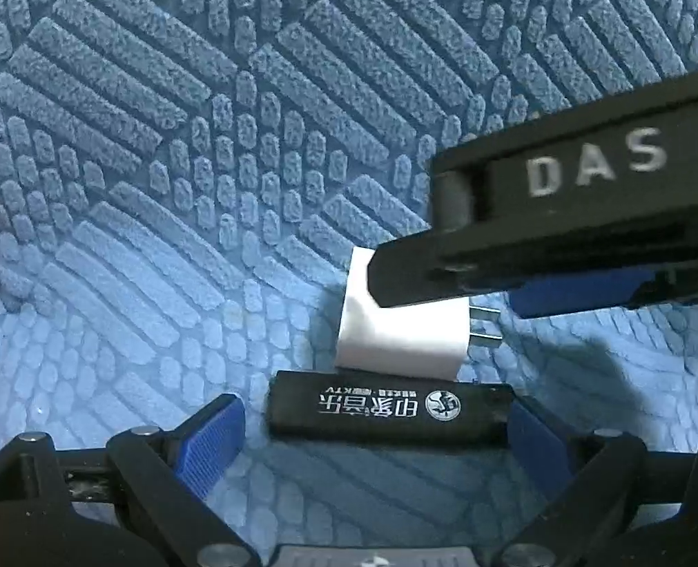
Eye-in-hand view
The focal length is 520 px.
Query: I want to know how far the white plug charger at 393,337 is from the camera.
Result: I'd estimate 6.6 inches.
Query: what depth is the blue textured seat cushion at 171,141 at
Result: 6.7 inches or so.
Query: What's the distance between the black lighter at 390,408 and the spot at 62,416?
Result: They're about 4.5 inches apart.
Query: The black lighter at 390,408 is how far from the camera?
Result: Roughly 6.5 inches from the viewpoint.
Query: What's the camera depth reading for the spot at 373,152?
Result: Looks like 7.3 inches.
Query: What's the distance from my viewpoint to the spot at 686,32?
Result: Maybe 6.1 inches.
